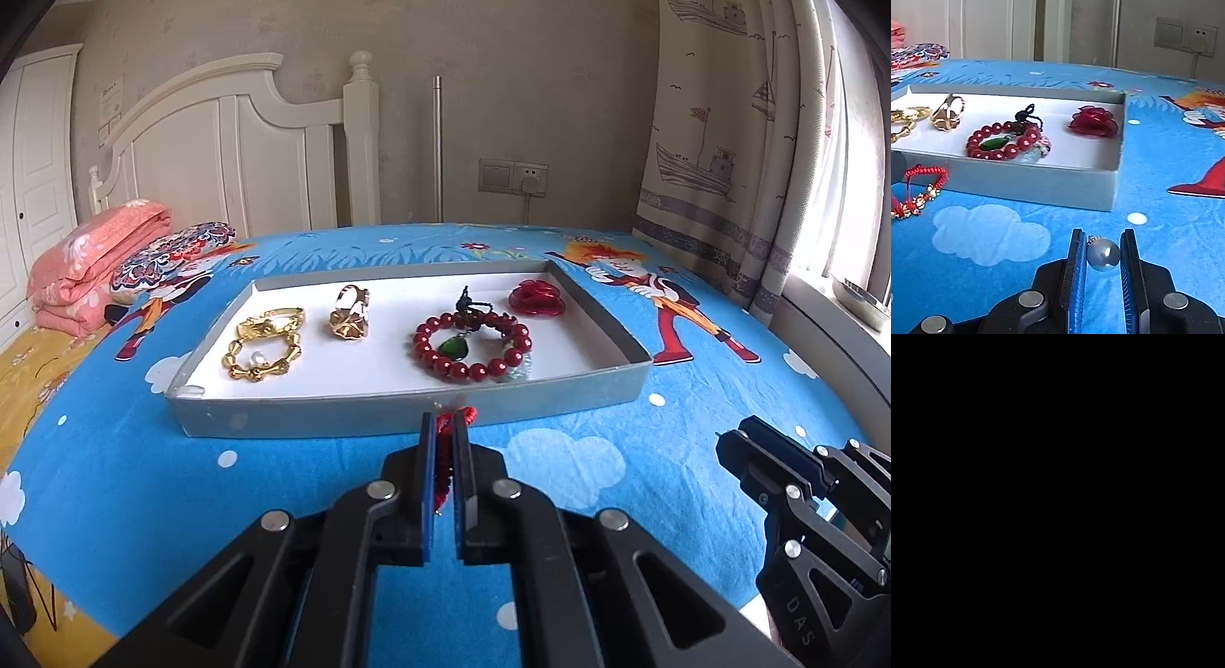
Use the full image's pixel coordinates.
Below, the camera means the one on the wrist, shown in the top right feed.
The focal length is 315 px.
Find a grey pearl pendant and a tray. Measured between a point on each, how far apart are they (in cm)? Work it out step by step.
Grey pearl pendant: at (1103, 255), depth ≈ 12.1 cm
Tray: at (1020, 184), depth ≈ 20.7 cm
Gap in the image plane ≈ 6.1 cm
Depth gap = 20.7 − 12.1 = 8.6 cm
Straight-line distance = √(gap in the image plane² + depth gap²) = √(6.1² + 8.6²) = 10.5 cm
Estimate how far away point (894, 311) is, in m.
0.12
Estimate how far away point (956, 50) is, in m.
1.07
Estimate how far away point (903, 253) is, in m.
0.16
